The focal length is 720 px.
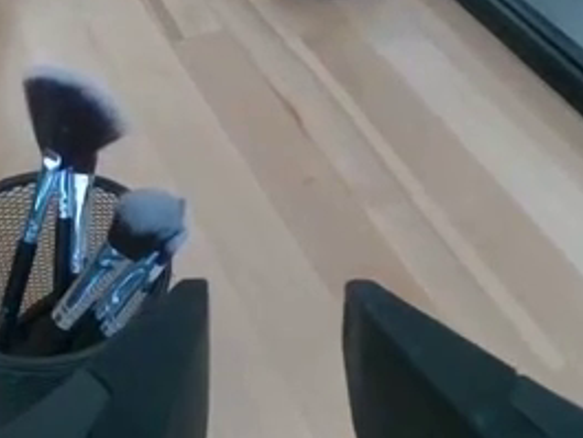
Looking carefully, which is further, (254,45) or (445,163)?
(254,45)

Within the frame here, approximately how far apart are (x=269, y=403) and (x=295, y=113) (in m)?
0.222

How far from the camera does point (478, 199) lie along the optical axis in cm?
46.9

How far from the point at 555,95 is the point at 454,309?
0.234 metres

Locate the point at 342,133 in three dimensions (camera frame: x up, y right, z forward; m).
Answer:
(0.058, 0.033, 0.493)

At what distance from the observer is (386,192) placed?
0.461 metres

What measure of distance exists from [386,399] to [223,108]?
1.372 ft

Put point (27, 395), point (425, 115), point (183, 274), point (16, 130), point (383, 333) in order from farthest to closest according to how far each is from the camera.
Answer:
point (425, 115) > point (16, 130) > point (183, 274) > point (27, 395) > point (383, 333)

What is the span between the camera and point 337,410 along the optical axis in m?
0.354

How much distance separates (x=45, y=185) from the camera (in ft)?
0.932

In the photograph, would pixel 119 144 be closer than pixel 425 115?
Yes

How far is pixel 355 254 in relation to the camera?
42.3cm

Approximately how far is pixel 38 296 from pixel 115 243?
0.060 m

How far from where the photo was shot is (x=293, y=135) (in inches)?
19.04

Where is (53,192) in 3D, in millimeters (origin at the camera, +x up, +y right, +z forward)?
(11, -97, 284)

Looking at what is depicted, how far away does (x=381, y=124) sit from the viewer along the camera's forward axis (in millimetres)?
506

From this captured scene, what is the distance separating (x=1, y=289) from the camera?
29.4 cm

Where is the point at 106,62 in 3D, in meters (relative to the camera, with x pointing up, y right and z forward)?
(0.113, -0.134, 0.507)

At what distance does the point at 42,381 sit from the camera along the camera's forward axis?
0.241m

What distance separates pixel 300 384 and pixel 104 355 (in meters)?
0.291

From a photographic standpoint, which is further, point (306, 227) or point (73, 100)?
point (306, 227)

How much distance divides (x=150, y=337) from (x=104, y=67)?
1.488 feet

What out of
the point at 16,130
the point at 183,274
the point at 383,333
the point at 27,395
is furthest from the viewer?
the point at 16,130
